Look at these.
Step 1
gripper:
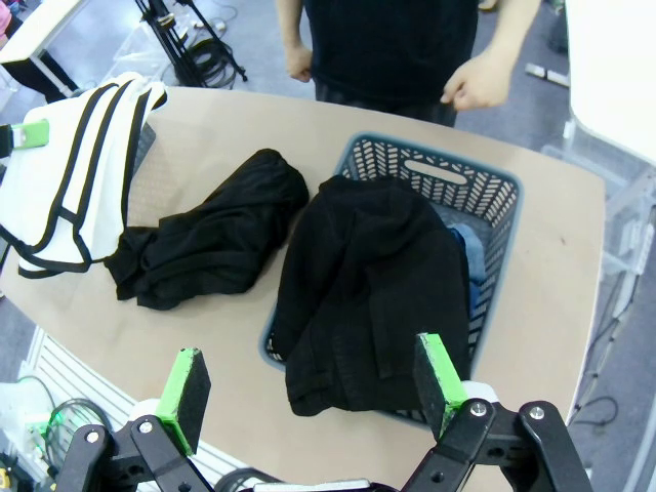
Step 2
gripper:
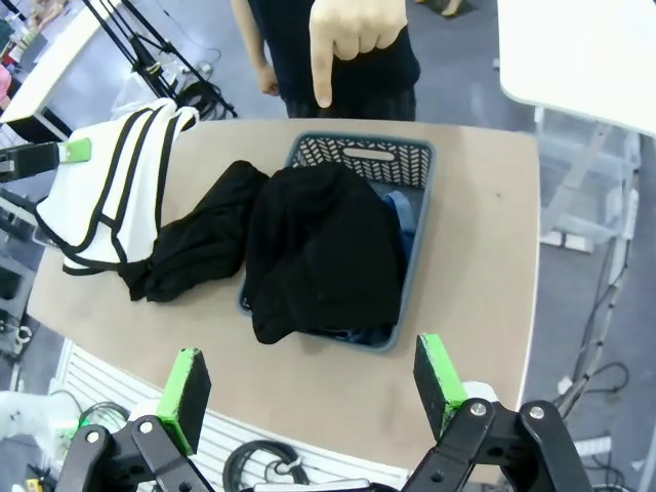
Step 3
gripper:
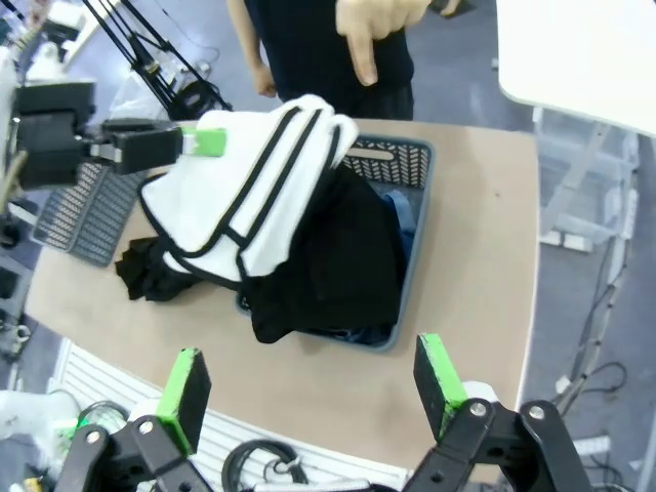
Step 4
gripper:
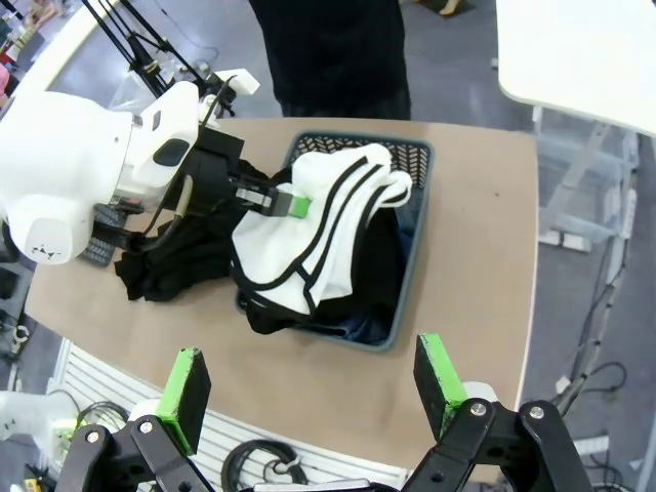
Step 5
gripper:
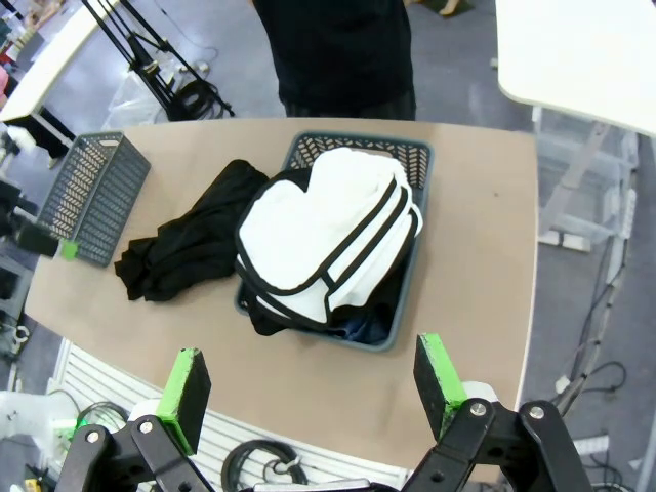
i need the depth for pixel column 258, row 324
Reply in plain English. Roughly 43 centimeters from the viewpoint.
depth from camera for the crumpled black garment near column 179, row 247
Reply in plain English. Somewhere near 64 centimeters.
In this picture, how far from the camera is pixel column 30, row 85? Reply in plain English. Maybe 146 centimeters.
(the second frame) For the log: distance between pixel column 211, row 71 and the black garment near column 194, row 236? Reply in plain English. It comes to 213 centimeters.
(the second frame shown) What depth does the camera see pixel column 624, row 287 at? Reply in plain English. 120 centimeters from the camera.
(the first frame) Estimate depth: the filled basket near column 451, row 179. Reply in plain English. Maybe 46 centimeters.
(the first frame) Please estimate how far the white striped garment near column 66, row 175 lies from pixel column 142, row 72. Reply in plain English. That's roughly 215 centimeters.
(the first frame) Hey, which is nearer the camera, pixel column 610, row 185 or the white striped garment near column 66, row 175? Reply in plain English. The white striped garment near column 66, row 175 is in front.
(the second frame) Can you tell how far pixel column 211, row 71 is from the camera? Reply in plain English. Its depth is about 229 centimeters.
